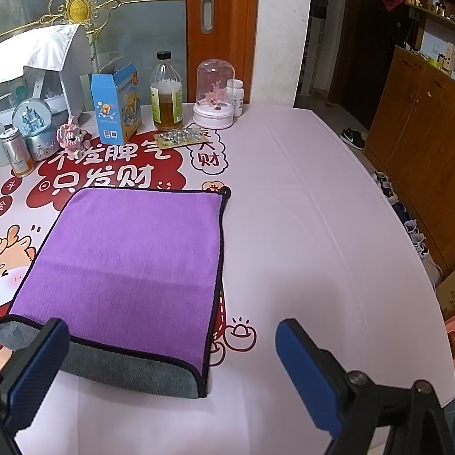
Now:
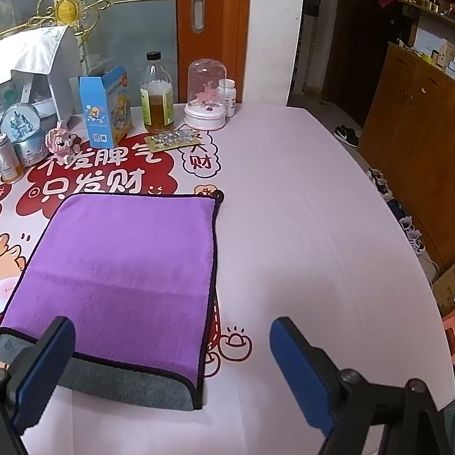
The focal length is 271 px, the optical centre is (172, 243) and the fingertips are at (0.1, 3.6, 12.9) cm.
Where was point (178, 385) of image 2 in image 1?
[184, 372]
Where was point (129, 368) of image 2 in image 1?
[136, 355]
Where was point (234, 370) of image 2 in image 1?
[239, 360]
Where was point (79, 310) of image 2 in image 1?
[87, 298]
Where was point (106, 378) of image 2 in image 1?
[112, 365]
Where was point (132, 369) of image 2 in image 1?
[139, 355]
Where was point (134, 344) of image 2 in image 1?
[141, 332]
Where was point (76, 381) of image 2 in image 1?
[82, 368]
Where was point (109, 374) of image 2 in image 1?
[116, 361]
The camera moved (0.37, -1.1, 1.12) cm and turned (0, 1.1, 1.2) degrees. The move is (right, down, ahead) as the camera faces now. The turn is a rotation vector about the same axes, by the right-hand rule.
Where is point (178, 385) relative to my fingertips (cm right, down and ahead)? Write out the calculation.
Same point in image 1: (184, 372)
Lens distortion: too large to triangulate
Estimated depth: about 26.2 cm
Right of the camera: about 0.7 cm
Down from the camera: about 15.2 cm
Offset = (right, down, depth) - fingertips = (0.7, 15.2, 26.2) - (0.1, 3.6, 12.9) = (0.6, 11.6, 13.3) cm
Between the fingers? no
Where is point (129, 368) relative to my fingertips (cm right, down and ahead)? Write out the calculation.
Same point in image 1: (136, 355)
Lens distortion: too large to triangulate
Estimated depth: about 27.6 cm
Right of the camera: about -4.8 cm
Down from the camera: about 13.9 cm
Offset = (right, down, depth) - fingertips = (-4.8, 13.9, 27.6) - (0.1, 3.6, 12.9) = (-4.9, 10.3, 14.7) cm
Between the fingers? no
